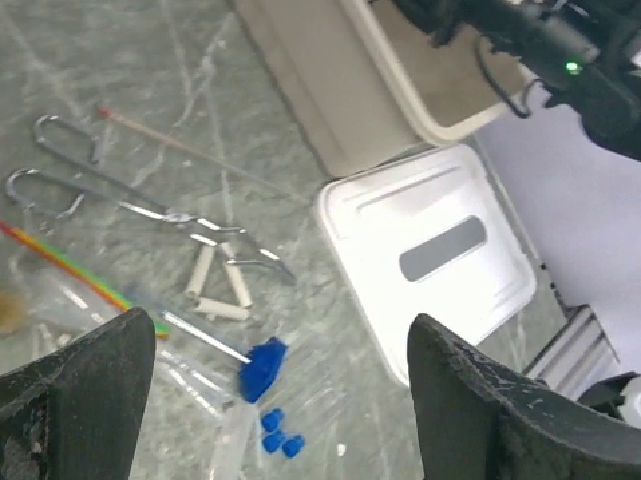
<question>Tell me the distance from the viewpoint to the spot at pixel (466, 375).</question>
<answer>3.9 in</answer>
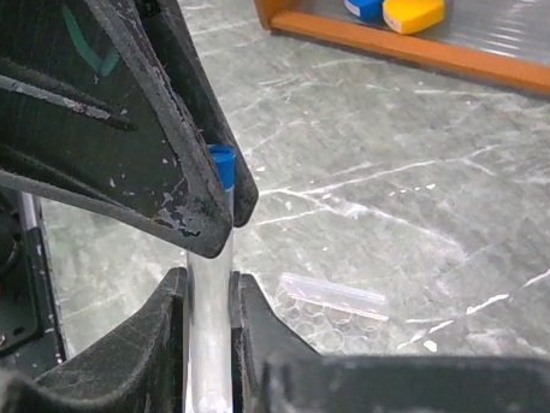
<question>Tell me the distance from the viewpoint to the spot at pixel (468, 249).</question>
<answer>15.3 in</answer>
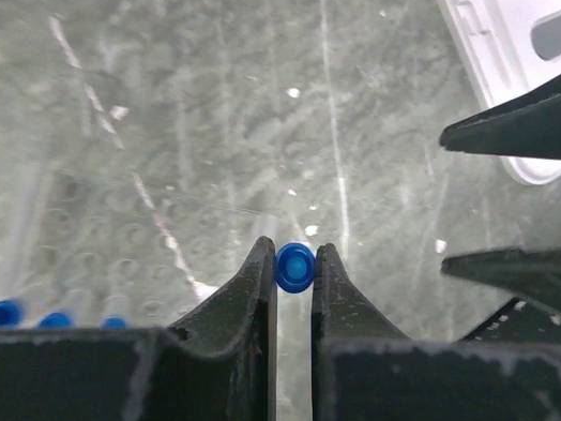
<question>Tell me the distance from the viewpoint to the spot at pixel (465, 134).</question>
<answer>7.8 in</answer>
